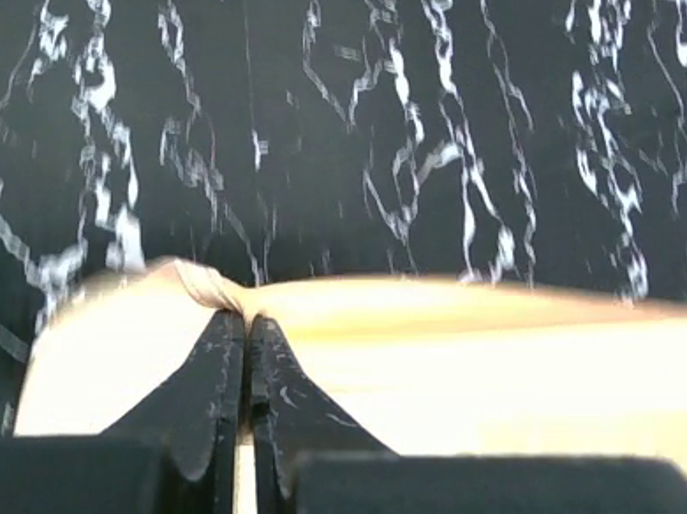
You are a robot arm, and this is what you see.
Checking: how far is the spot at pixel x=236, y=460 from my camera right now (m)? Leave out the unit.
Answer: 0.078
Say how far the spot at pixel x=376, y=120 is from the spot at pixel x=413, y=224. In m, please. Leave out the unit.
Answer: 0.061
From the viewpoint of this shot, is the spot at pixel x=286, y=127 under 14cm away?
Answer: No
